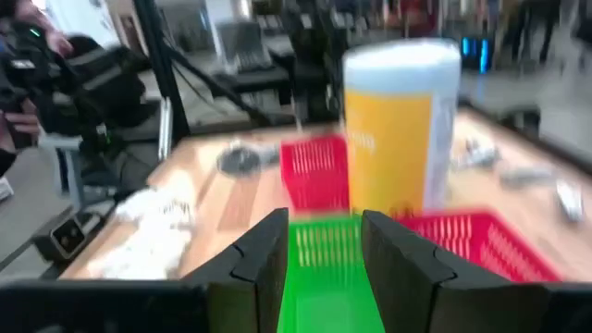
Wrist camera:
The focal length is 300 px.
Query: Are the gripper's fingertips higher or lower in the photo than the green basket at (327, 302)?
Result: Higher.
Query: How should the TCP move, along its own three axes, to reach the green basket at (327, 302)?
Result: Right: 0.021 m, down: 0.174 m, forward: 0.135 m.
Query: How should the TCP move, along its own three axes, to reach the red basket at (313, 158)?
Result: Right: 0.019 m, down: 0.122 m, forward: 0.422 m.
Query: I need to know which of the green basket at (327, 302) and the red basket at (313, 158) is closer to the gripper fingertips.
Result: The green basket.
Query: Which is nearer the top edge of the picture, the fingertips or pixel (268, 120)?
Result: Pixel (268, 120).
